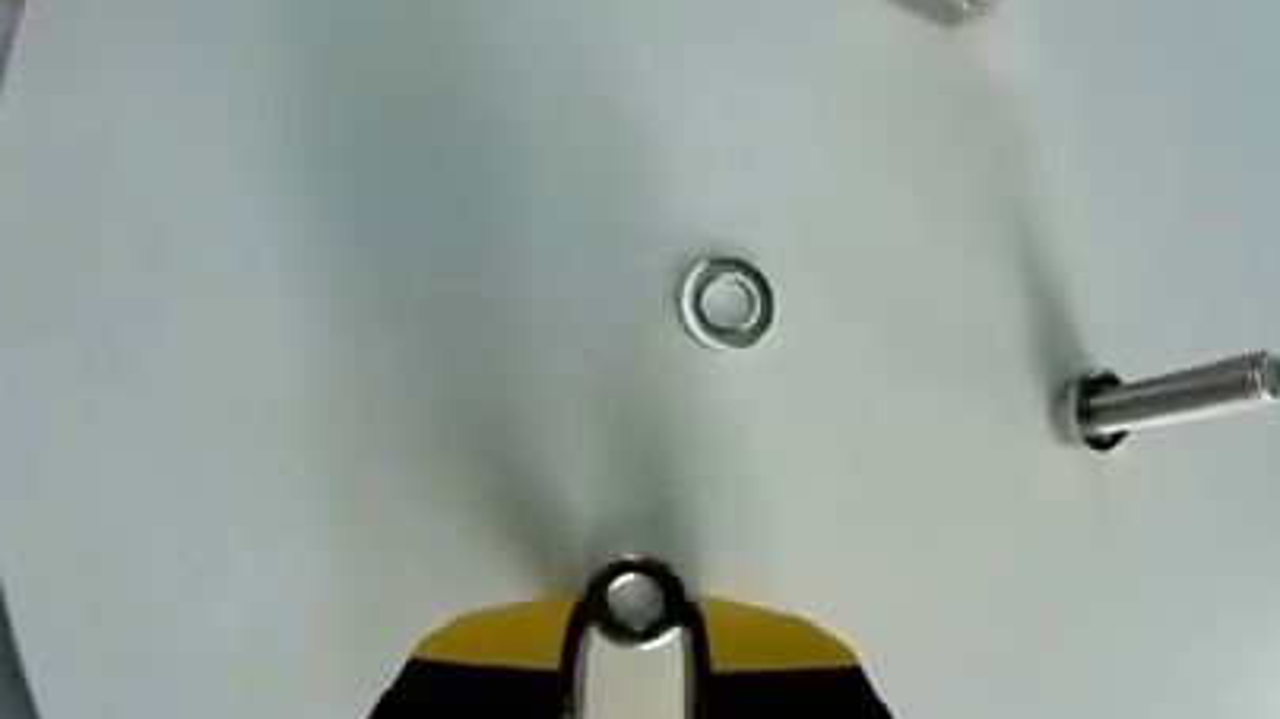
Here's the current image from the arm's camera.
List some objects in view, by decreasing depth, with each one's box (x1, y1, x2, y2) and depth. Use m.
1. silver metal washer: [678, 257, 773, 352], 0.138 m
2. large metal bolt: [583, 557, 694, 646], 0.124 m

